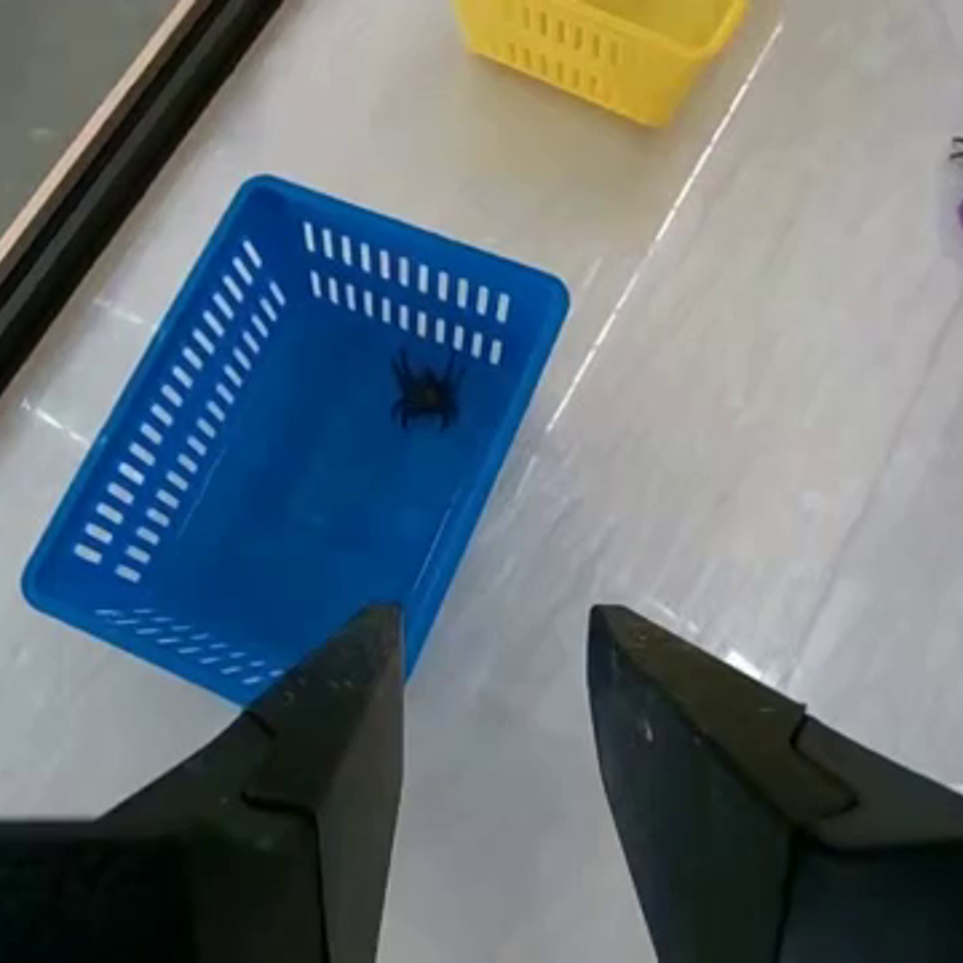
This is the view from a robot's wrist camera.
Prompt: left/right distance from the fingertips to the blue basket at x=175, y=539
Response: 3.8 inches left.

Prompt: How far ahead of your fingertips is the blue basket at x=175, y=539, counting only the way the gripper faces?
Response: 7.1 inches.

